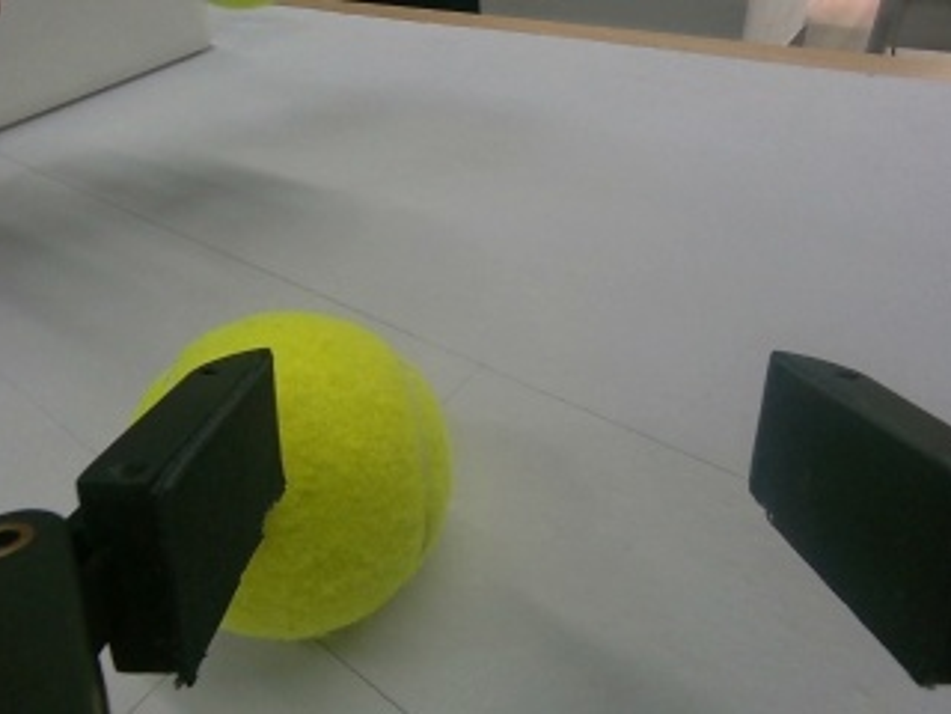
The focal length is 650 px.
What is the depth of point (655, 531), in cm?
15.7
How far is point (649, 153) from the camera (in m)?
0.303
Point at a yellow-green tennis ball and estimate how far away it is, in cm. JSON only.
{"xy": [355, 519], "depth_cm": 11.7}
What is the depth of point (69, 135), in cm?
38.9
